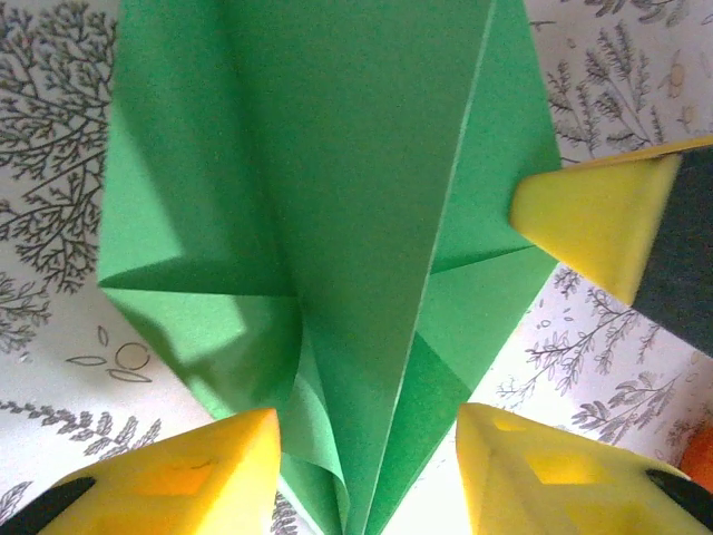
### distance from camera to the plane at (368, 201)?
I'd estimate 8.5 centimetres.

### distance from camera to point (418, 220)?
I'd estimate 8.0 centimetres.

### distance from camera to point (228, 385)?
I'd estimate 10.5 centimetres.

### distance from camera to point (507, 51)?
I'd estimate 11.1 centimetres.

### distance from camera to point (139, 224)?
I'd estimate 9.2 centimetres.

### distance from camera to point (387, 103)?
I'd estimate 7.5 centimetres.

